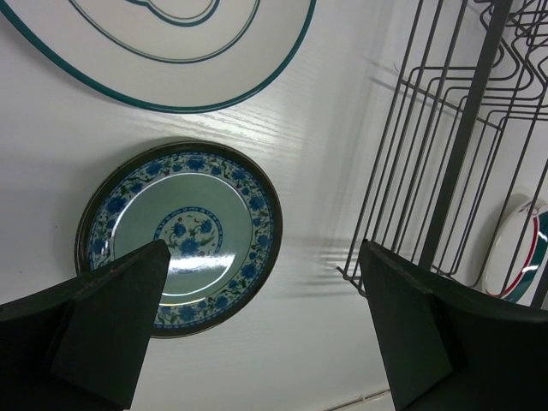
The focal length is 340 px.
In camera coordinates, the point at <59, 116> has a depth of 7.6 inches.
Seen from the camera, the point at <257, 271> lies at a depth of 11.2 inches.
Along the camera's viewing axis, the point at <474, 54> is 14.6 inches out.
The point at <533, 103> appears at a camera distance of 18.3 inches.
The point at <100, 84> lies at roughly 7.4 inches from the camera.
